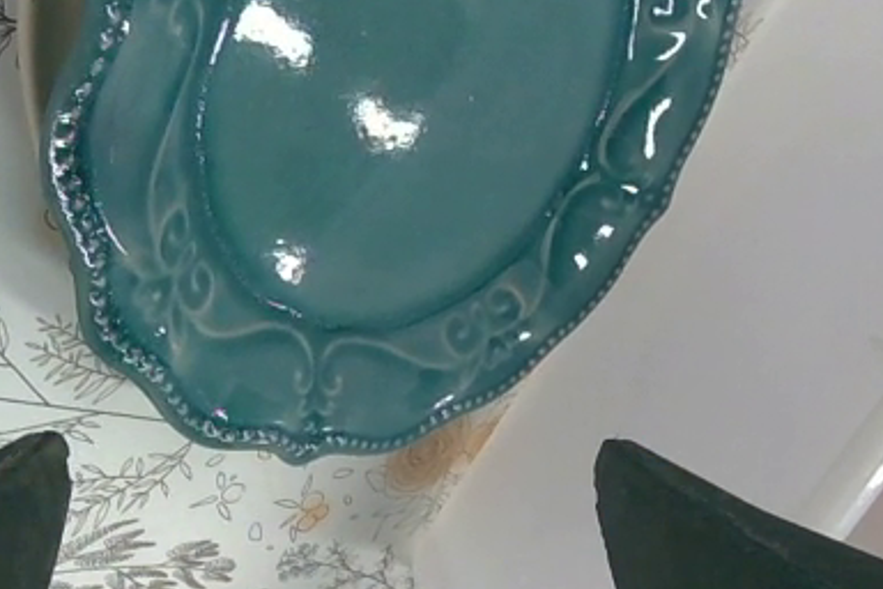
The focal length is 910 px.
Prompt: L/R offset to the teal plate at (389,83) from the tips?
Response: Right 0.5 in.

Prompt: What is the remaining forward travel for the fingers to reach the teal plate?
Response: 4.1 in.

